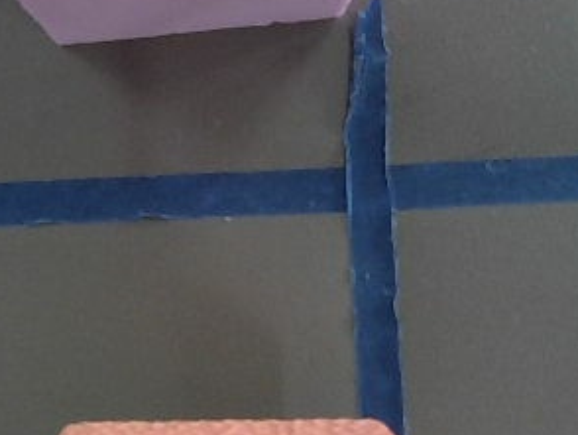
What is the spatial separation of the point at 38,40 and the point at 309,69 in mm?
60

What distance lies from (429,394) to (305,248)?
0.133ft

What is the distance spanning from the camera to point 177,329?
197 millimetres

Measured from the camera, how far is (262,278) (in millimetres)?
199

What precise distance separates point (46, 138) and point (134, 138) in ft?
0.064

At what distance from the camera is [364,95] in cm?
20.1

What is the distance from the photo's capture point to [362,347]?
0.660 ft

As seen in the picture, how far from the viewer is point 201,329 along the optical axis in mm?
198

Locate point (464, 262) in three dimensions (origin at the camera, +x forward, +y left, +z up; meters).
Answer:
(0.203, -0.037, -0.010)

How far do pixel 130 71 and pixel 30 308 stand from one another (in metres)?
0.056

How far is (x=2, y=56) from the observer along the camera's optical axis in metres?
0.194

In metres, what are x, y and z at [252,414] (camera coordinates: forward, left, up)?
(0.199, 0.008, -0.042)

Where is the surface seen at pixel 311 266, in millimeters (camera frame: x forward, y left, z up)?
(200, -5, -11)

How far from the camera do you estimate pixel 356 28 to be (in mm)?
200

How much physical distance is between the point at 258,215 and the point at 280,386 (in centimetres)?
3.7

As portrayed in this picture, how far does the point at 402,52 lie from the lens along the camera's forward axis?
0.202 meters

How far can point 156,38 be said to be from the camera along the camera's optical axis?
0.646ft

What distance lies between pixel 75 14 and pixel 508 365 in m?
0.116
